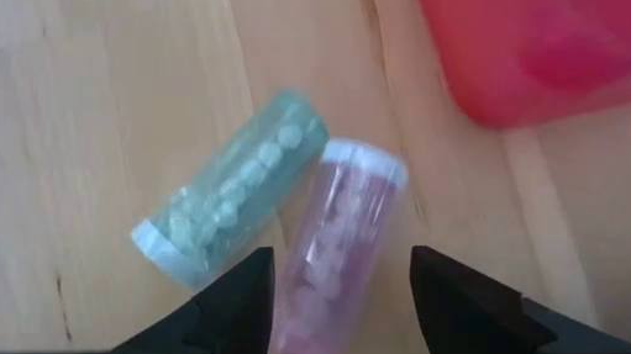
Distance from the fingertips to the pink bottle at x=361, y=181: 1.0 inches.
